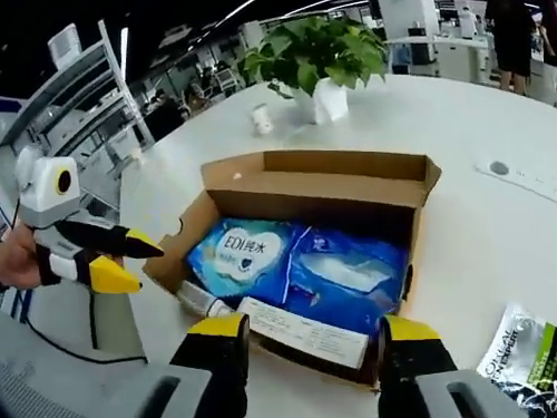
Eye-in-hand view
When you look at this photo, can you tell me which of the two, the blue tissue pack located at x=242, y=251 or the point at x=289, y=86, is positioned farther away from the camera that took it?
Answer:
the point at x=289, y=86
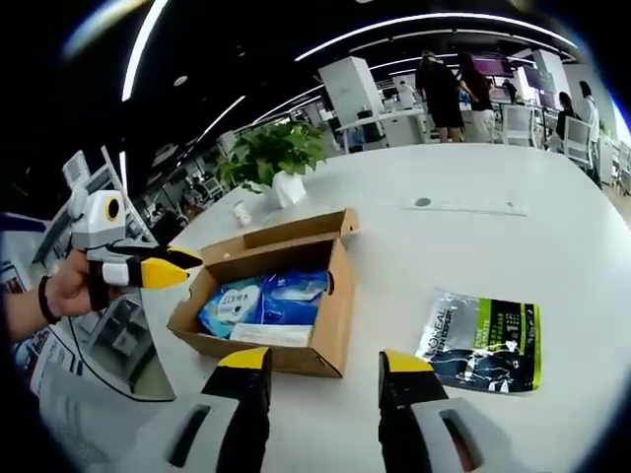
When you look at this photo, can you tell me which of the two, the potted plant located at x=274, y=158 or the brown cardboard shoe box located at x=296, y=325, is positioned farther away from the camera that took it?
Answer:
the potted plant
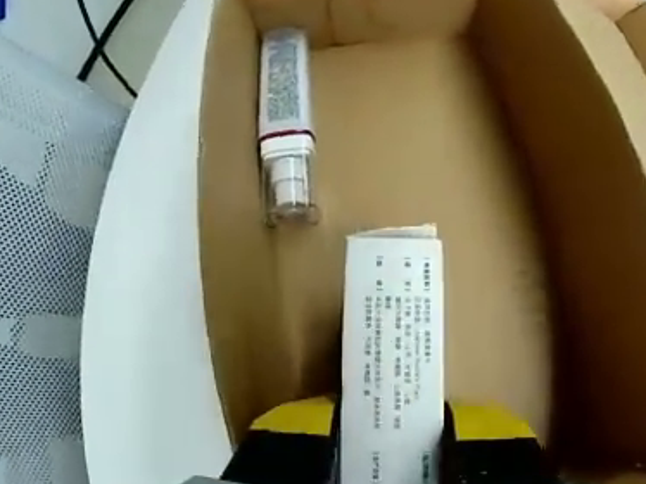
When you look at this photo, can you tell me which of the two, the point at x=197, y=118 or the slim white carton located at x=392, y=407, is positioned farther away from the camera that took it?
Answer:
the point at x=197, y=118
